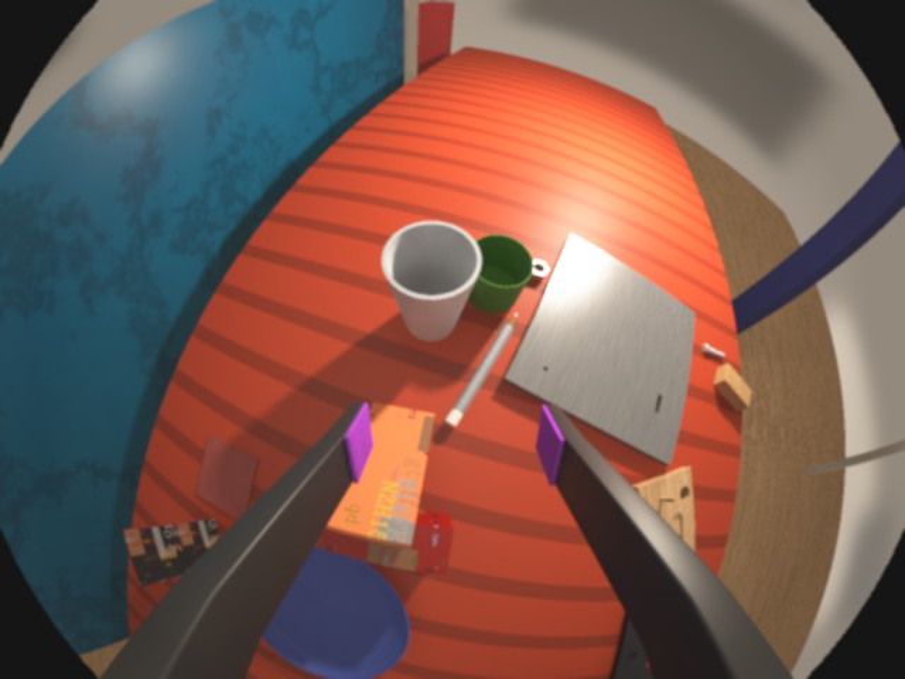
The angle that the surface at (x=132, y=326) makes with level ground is 90°.
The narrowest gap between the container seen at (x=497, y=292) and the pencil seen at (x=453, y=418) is 0.8 centimetres.
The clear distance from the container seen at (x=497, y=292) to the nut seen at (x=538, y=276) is 2.0 centimetres.
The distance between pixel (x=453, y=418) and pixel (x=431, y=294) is 11.7 centimetres.
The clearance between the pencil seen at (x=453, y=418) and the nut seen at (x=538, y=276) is 5.0 centimetres.
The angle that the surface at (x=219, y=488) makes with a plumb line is 90°.
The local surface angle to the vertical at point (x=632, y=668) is 89°.
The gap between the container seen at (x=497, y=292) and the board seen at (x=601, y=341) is 2.1 centimetres.
